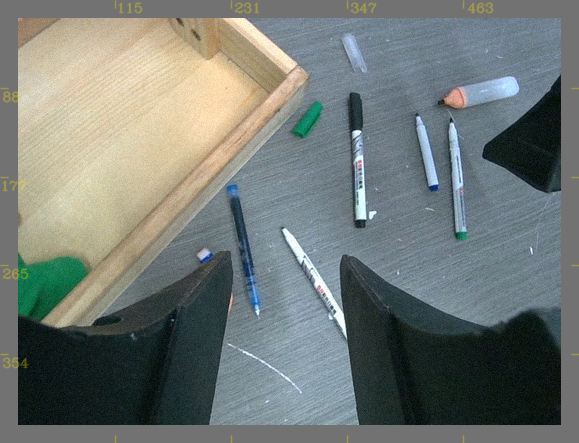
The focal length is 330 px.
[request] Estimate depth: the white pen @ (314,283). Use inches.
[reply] 12.0 in
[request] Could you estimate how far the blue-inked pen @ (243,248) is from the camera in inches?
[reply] 11.8 in
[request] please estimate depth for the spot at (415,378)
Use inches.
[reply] 2.5 in
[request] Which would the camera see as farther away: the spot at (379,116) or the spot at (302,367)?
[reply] the spot at (379,116)
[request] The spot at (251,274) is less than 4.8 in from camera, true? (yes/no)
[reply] no
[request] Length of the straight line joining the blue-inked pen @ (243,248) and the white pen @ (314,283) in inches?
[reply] 2.9 in
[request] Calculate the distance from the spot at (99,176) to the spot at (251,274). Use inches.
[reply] 6.3 in
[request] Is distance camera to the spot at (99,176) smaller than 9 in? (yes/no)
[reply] no
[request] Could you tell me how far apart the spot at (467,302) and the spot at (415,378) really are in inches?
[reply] 12.5 in
